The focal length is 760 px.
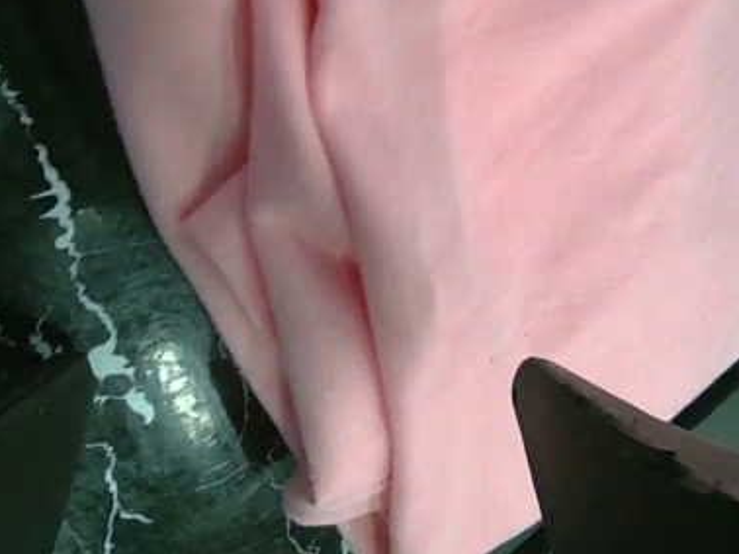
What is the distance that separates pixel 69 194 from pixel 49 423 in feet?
0.13

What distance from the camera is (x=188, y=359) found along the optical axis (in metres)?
0.17

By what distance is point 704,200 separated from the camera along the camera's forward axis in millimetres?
208

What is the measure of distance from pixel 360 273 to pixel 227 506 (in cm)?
8.5

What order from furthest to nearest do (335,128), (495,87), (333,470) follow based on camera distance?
1. (333,470)
2. (495,87)
3. (335,128)

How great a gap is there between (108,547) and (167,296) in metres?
0.07

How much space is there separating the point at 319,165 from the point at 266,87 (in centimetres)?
1.7

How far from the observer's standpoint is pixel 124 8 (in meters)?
0.11

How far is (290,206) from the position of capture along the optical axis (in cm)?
13.8

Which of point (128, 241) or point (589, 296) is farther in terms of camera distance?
point (589, 296)

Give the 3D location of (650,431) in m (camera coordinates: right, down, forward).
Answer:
(0.039, 0.022, 0.110)

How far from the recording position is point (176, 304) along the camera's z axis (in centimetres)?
15.7

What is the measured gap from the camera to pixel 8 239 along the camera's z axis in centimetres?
12.7

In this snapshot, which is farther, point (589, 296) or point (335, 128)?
point (589, 296)

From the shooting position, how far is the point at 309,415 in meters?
0.17

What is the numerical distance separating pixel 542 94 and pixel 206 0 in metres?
0.07

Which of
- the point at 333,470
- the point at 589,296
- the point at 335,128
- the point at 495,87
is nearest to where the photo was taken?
the point at 335,128

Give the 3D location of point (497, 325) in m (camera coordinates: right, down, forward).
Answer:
(0.030, 0.011, 0.181)

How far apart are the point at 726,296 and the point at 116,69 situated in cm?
19.6

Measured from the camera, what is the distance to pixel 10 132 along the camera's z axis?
0.12m

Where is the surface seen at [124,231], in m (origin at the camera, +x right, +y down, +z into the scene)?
(-0.047, -0.009, 0.141)

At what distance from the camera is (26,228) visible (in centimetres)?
12.8

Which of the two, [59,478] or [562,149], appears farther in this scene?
[562,149]
